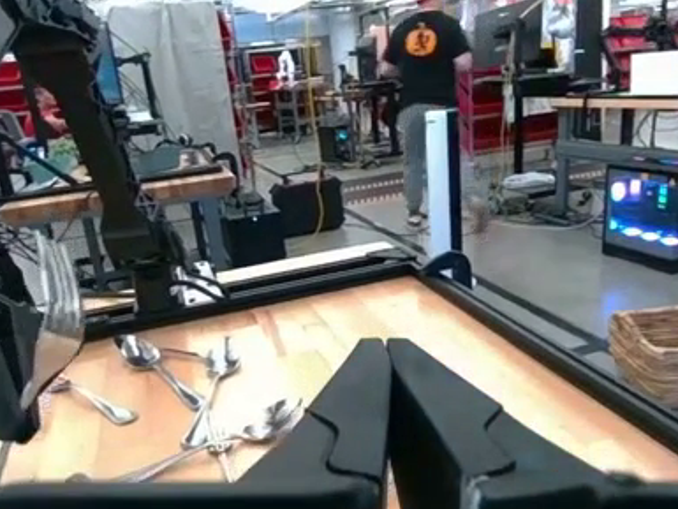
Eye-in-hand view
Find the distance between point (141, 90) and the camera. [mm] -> In camera coordinates, point (141, 90) has a depth of 3892 mm.
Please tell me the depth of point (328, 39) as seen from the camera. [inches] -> The camera sees point (328, 39) at a depth of 216.2 in.
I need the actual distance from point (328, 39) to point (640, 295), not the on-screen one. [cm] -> The Euclidean distance from point (328, 39) to point (640, 295) measures 382.1 cm.
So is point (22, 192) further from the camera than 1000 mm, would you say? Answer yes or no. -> Yes
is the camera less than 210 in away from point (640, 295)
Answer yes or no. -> Yes
